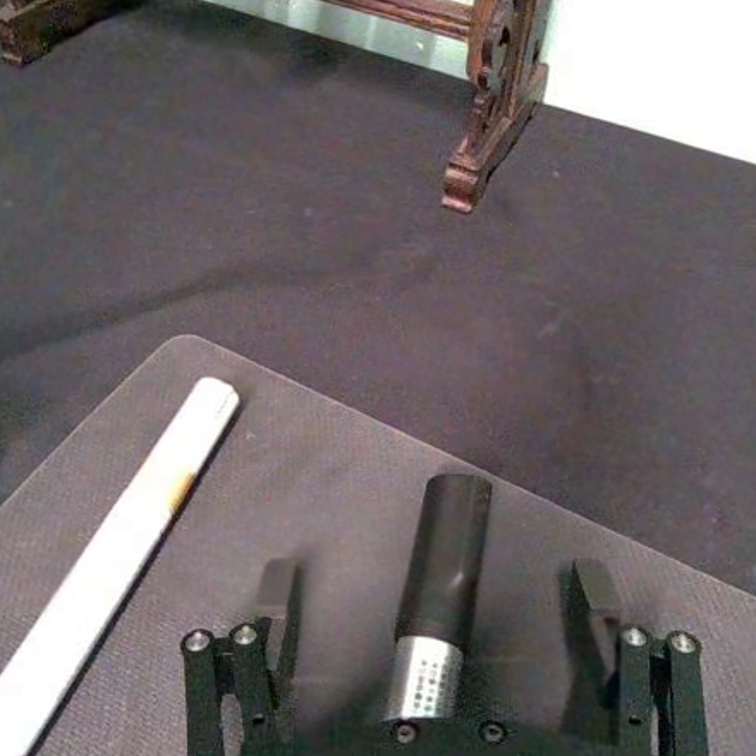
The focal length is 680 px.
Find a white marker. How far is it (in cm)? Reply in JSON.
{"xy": [0, 734], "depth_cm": 15.4}
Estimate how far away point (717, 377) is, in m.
0.24
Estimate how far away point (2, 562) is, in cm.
19.0
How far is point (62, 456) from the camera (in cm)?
21.1
